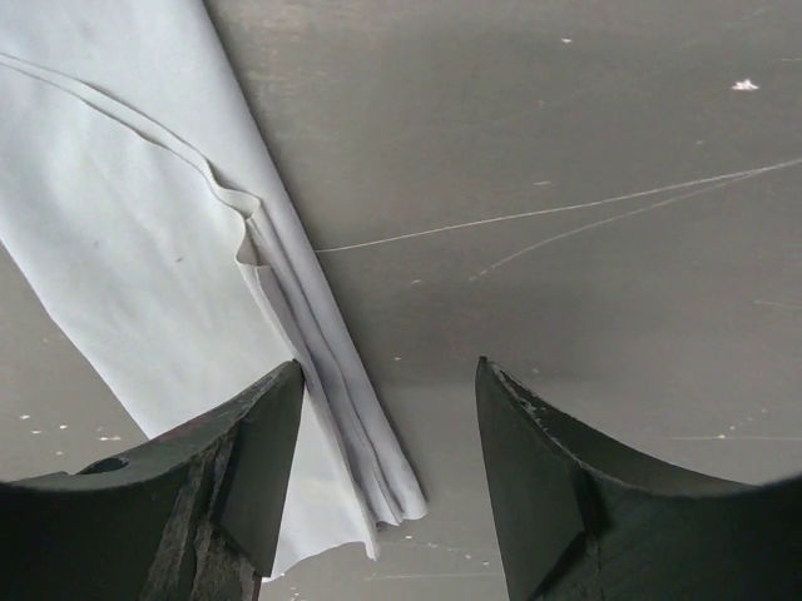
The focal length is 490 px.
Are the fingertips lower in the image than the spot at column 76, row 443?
No

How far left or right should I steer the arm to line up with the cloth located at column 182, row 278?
Left by 6.4 cm

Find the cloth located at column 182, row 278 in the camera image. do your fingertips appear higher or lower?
Lower

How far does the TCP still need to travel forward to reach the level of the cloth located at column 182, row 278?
2.3 cm

